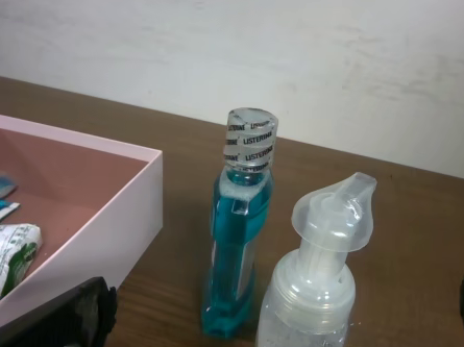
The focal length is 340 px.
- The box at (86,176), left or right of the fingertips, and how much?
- 19.5 cm left
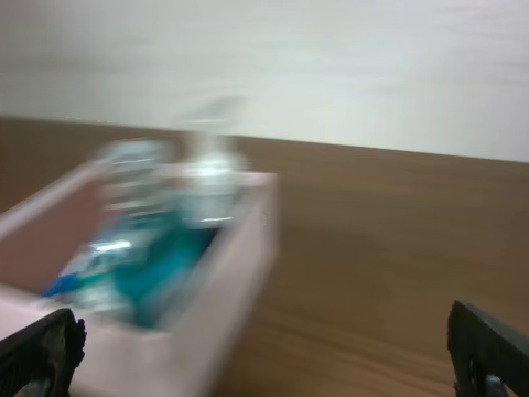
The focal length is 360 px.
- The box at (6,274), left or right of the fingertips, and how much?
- 20.7 cm left
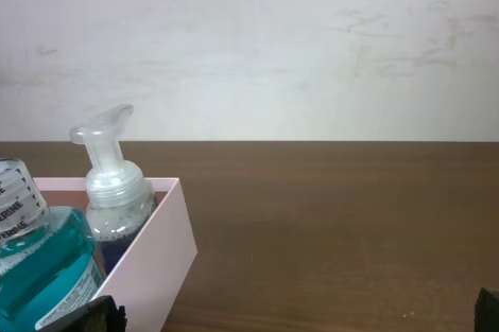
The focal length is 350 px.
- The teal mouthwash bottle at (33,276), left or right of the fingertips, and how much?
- 13.2 cm left
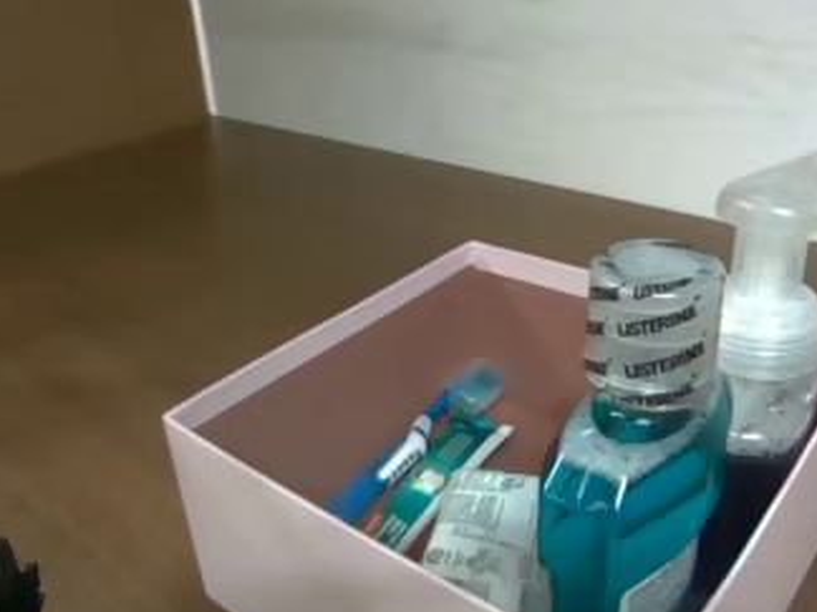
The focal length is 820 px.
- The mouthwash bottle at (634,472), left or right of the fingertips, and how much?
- 5.1 cm right
